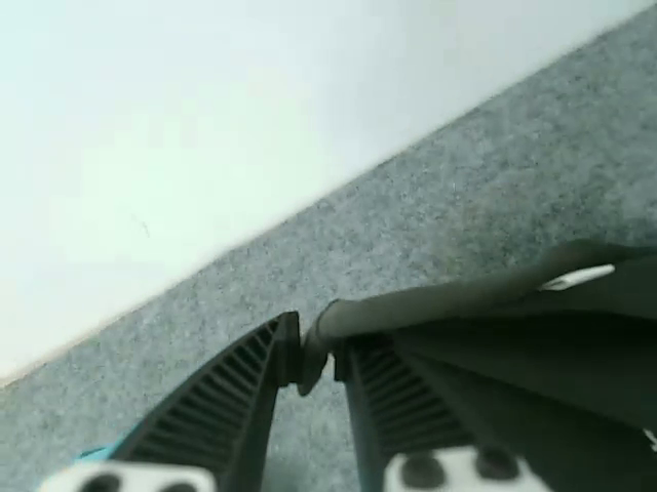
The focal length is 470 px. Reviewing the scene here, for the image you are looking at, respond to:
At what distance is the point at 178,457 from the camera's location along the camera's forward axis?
81 millimetres

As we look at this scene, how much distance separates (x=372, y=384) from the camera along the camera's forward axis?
0.332 feet

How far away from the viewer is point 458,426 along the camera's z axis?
0.284ft

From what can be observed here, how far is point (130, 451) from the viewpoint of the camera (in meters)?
0.082

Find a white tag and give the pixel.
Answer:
[575,276]

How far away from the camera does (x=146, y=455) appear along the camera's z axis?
81 millimetres

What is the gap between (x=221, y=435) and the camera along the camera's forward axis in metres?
0.087

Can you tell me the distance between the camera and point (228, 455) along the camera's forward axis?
0.269 feet

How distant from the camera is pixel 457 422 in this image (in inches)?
3.45
